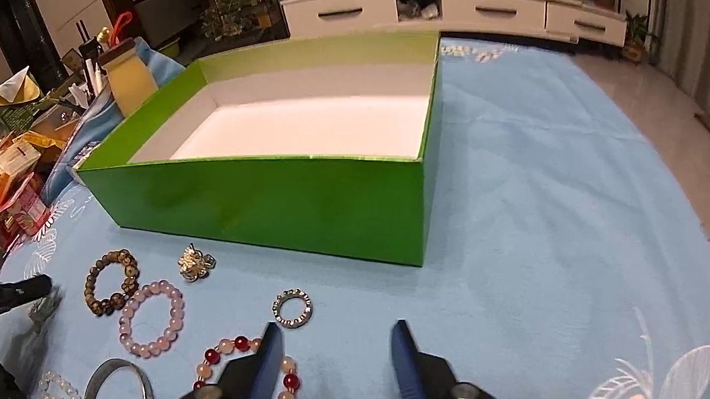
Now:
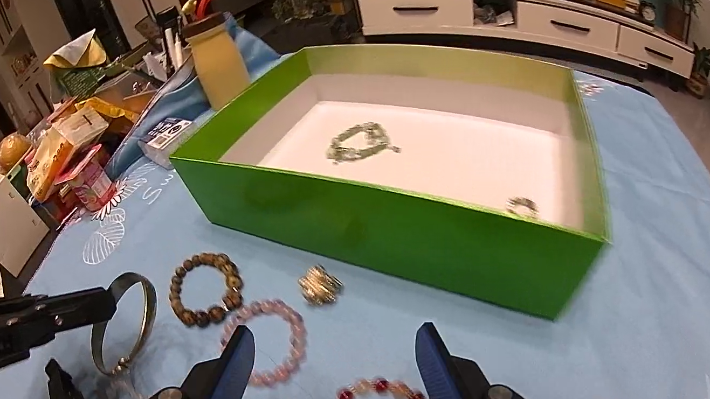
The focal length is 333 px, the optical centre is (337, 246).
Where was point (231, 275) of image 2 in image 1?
[129, 266]
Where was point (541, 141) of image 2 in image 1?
[419, 105]
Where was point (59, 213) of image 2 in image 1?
[5, 242]
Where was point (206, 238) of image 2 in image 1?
[116, 241]
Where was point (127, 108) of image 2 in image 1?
[58, 138]
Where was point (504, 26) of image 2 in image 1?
[430, 18]
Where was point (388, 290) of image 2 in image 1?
[253, 259]
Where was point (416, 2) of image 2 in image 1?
[341, 6]
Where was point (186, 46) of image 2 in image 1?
[104, 73]
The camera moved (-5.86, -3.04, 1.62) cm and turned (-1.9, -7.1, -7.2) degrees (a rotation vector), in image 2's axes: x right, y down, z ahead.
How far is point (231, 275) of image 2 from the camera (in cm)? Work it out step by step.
Match in image 1: (129, 266)
Lens distortion: too large to triangulate
Estimated depth ≈ 21.9 cm
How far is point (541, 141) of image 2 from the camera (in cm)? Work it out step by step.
Match in image 1: (419, 105)
Lens distortion: too large to triangulate
Estimated depth ≈ 25.1 cm
